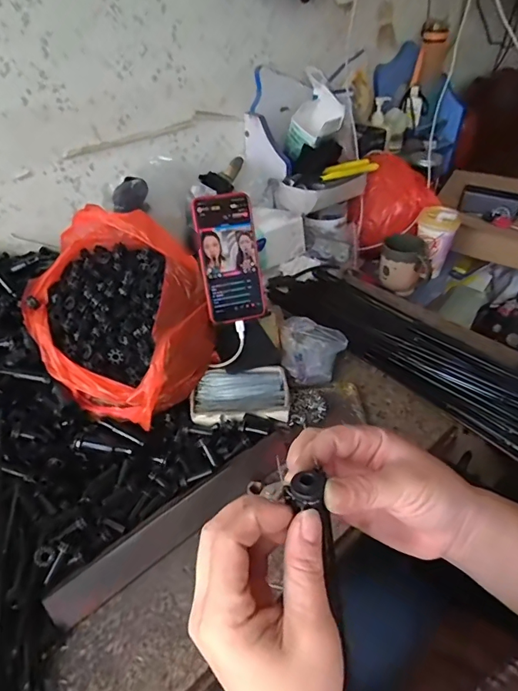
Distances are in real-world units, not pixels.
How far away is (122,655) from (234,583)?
267 mm

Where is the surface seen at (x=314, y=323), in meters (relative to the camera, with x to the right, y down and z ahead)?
(0.087, -0.035, 0.686)

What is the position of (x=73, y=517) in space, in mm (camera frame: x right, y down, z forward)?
(-201, 186, 477)

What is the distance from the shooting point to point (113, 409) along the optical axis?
1.743 feet

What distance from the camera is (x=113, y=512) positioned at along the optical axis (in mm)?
478

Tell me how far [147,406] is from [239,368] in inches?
5.60

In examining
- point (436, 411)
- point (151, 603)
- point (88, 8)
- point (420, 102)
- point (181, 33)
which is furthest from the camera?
point (420, 102)

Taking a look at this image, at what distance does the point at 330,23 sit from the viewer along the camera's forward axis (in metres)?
0.99

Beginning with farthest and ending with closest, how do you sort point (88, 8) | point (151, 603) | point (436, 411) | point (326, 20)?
point (326, 20) > point (88, 8) > point (436, 411) > point (151, 603)

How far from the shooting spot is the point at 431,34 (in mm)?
1091

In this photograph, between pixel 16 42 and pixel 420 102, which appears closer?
pixel 16 42

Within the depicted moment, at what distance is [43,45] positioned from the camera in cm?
63.6

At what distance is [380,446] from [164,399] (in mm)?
337

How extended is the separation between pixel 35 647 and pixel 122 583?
0.08 metres

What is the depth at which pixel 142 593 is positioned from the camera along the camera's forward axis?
16.83 inches

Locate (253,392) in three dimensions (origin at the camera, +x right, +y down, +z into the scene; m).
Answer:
(-0.008, 0.065, 0.597)

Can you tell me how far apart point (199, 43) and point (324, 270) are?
47.9 cm

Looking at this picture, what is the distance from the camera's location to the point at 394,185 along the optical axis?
3.120ft

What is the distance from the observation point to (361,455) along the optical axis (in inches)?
10.85

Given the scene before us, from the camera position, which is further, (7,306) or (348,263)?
(348,263)

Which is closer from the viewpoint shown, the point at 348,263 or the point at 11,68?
the point at 11,68

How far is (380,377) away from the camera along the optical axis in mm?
644

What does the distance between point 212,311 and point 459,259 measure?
818 mm
